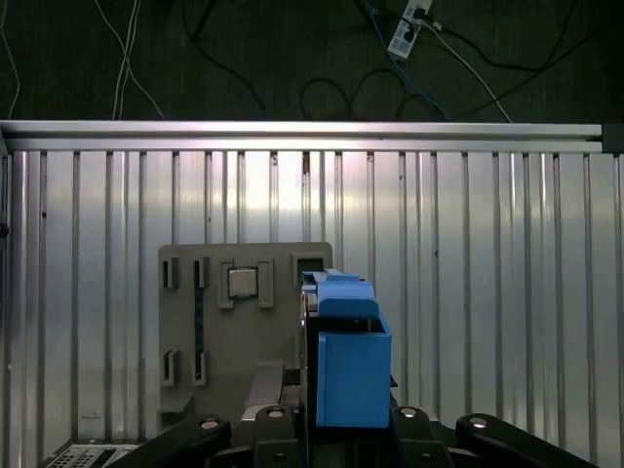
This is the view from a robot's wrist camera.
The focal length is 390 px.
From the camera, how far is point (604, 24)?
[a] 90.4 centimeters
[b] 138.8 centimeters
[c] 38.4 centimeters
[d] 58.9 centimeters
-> [b]
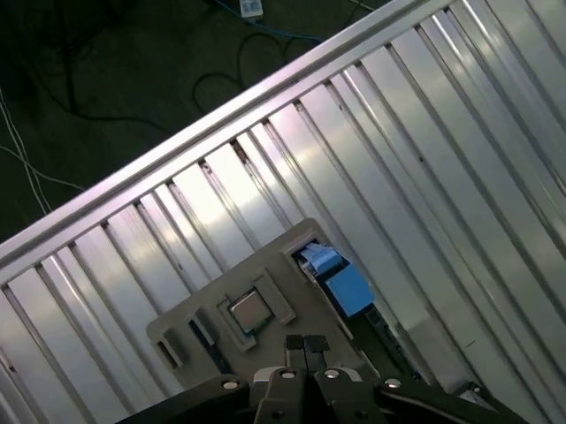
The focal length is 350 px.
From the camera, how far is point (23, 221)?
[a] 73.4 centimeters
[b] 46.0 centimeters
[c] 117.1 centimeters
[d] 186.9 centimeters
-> [c]
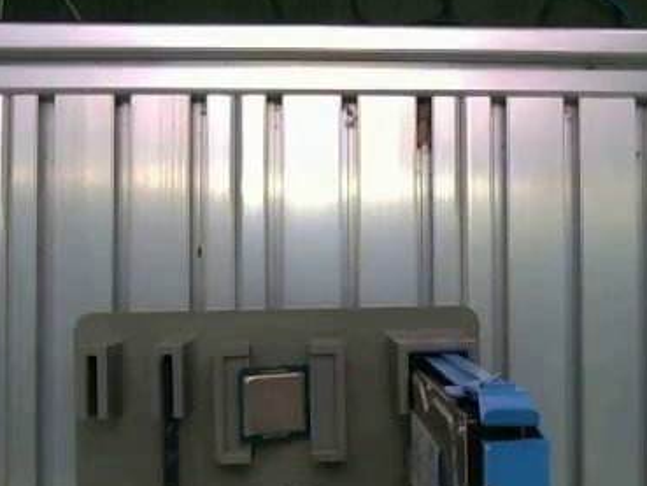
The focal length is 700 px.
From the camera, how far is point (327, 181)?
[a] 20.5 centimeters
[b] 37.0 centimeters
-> [b]
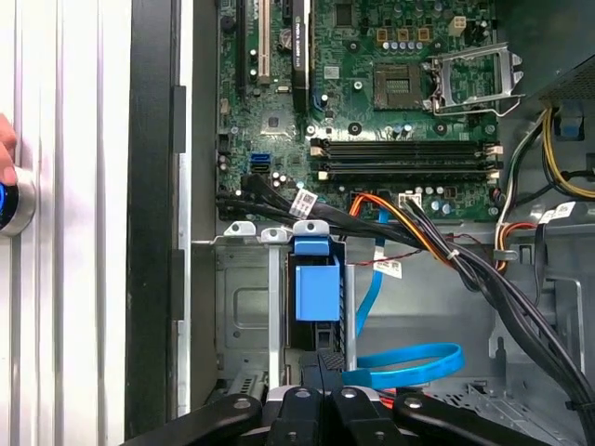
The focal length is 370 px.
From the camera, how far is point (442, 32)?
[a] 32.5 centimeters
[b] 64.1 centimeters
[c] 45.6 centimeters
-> [a]
